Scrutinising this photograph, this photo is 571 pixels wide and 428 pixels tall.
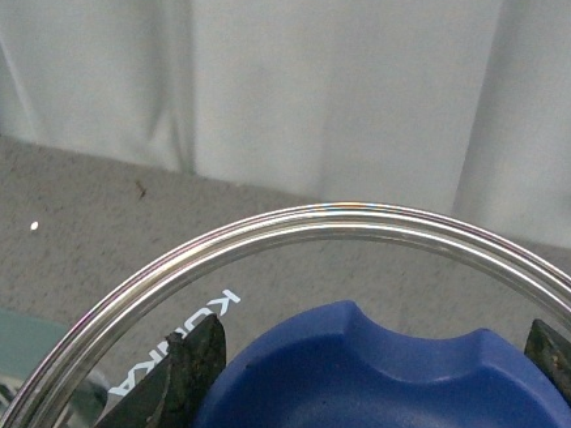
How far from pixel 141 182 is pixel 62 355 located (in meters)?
0.302

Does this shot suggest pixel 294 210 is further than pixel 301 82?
No

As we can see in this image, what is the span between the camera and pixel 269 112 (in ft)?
1.221

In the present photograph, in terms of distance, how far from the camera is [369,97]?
33.4 centimetres

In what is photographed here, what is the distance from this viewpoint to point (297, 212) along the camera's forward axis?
0.151 metres

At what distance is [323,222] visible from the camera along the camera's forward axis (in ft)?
0.490

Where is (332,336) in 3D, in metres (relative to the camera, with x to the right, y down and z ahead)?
(0.007, 0.019, 0.079)

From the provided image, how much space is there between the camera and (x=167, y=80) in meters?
0.394

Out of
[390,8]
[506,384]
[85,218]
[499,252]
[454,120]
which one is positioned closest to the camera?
[506,384]

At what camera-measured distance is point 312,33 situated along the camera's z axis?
0.322m

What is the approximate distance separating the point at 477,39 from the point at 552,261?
0.534 feet

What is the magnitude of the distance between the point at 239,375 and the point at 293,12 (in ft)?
0.926

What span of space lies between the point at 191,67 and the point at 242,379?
1.084 feet

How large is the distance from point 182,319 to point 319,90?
17.0 cm

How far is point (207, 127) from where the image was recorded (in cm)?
40.0

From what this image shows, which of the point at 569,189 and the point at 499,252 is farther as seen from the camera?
the point at 569,189

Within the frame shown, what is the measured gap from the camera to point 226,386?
76 millimetres

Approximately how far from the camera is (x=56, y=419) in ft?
0.404

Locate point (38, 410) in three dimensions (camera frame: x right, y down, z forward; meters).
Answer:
(-0.057, 0.046, 0.123)

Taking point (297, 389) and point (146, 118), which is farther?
point (146, 118)

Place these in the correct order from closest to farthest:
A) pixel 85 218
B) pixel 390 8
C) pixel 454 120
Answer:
pixel 390 8 → pixel 454 120 → pixel 85 218

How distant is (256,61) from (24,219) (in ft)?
0.671

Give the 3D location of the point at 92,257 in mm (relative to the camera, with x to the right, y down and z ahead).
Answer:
(-131, 30, 362)
